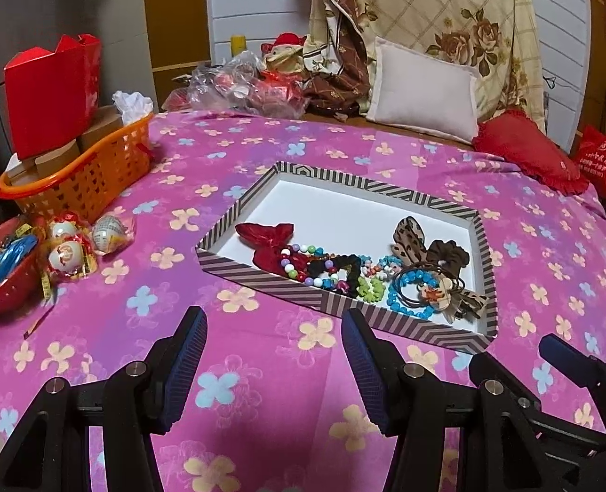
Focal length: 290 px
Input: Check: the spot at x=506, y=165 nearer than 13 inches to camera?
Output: No.
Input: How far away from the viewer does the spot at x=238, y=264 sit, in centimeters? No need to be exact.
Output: 29 centimeters.
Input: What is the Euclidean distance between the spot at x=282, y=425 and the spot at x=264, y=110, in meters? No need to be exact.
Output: 0.87 meters.
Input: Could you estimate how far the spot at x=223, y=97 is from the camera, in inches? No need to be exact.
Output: 31 inches.
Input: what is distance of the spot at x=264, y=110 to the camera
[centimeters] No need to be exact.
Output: 84 centimeters.
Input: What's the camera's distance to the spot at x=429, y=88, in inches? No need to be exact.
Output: 33 inches.
